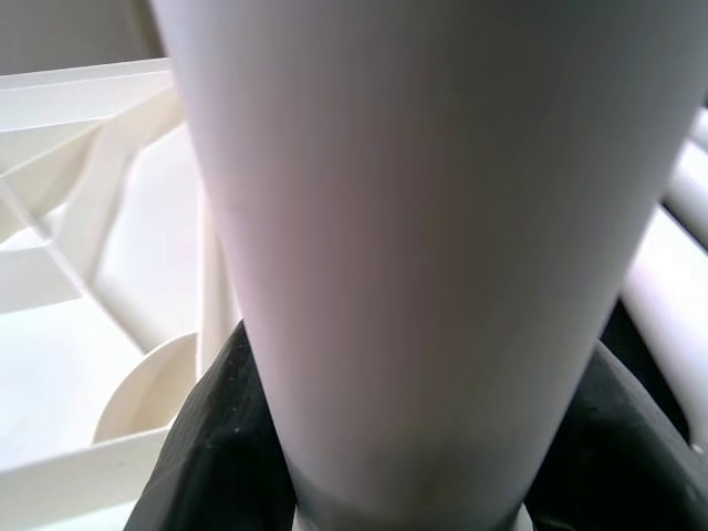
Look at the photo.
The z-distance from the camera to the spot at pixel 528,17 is three centimetres.
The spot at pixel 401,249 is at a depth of four centimetres.
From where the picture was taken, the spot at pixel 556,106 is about four centimetres away.
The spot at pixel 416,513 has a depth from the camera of six centimetres.
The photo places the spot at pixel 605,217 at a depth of four centimetres.
